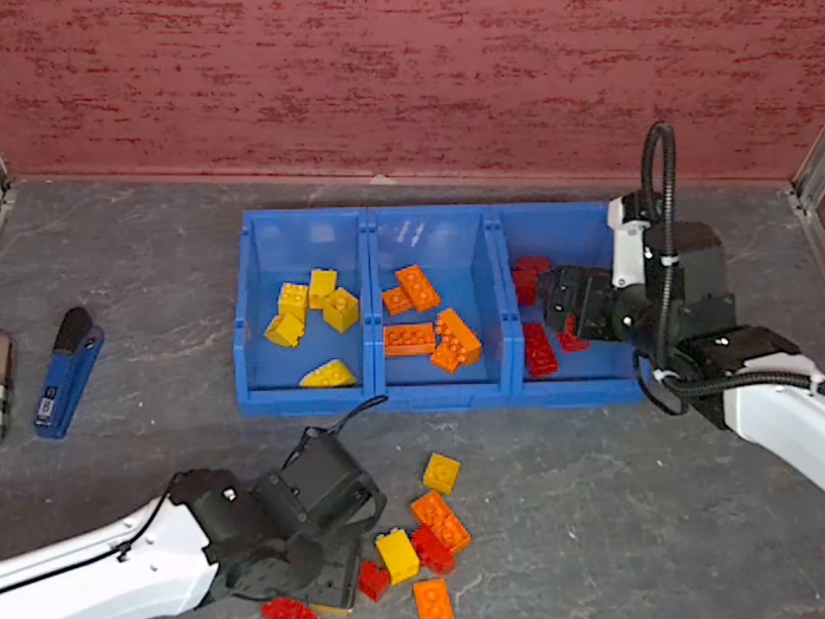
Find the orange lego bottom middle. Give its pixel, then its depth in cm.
(435, 605), 85.7 cm
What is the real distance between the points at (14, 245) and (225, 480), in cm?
70.6
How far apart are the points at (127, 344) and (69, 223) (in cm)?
23.2
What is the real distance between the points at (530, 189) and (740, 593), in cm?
59.3
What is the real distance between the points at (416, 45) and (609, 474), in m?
0.567
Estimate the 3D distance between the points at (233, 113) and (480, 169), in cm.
36.6
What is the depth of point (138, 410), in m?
1.012
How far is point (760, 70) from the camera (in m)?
1.118
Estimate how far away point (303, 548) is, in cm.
69.0
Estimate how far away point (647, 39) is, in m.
1.079
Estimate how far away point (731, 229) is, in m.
1.193
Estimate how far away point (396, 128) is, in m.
1.190
